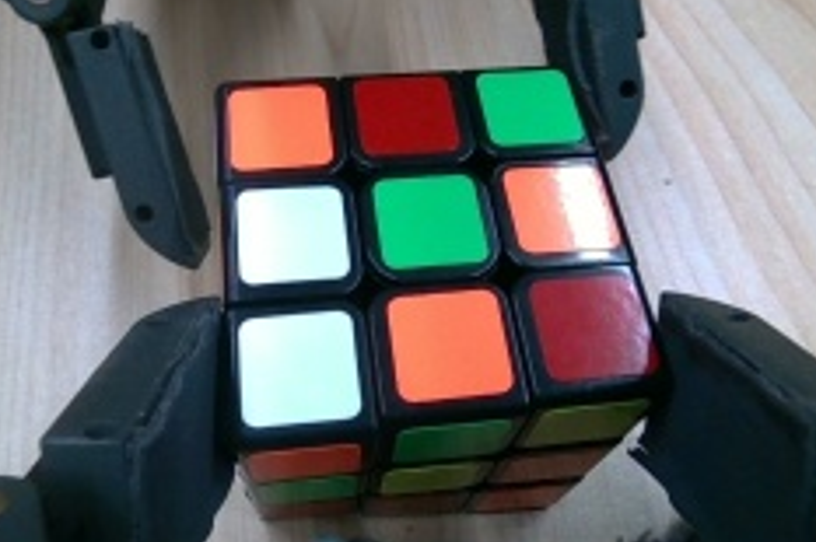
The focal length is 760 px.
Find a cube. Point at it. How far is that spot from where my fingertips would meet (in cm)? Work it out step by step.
Where the fingertips would meet: pixel (437, 337), depth: about 11.2 cm
Cube: pixel (443, 347), depth: about 8.3 cm
Forward = object depth - fingertip depth = 8.3 - 11.2 = -2.9 cm
Right of the fingertips: about -0.2 cm
Down from the fingertips: about -0.1 cm
Total distance = sqrt(forward^2 + right^2 + down^2) = sqrt((-2.9)^2 + (-0.2)^2 + (-0.1)^2) = 2.9 cm
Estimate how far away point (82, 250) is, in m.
0.164
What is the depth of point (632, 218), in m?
0.175
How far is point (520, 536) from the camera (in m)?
0.141
